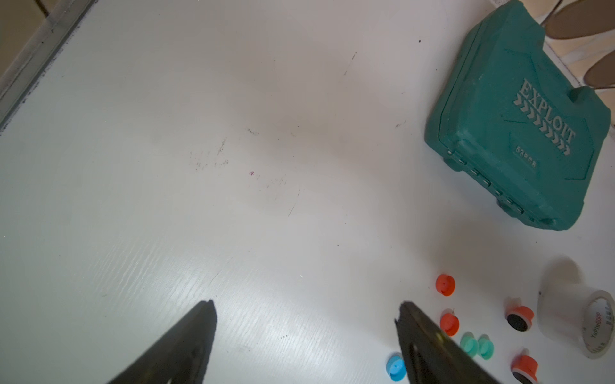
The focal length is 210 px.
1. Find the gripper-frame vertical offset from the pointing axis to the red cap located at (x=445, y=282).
The up/down offset of the red cap located at (x=445, y=282) from the tool axis, in the gripper's own frame, is 15.2 centimeters down.
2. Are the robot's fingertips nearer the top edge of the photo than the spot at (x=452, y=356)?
Yes.
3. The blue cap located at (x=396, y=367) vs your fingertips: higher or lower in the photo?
The blue cap located at (x=396, y=367) is lower in the photo.
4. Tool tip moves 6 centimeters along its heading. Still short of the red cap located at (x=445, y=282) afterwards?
yes
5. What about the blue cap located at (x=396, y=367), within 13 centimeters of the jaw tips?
no
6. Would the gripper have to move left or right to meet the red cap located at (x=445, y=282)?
The lateral correction needed for the red cap located at (x=445, y=282) is to the right.
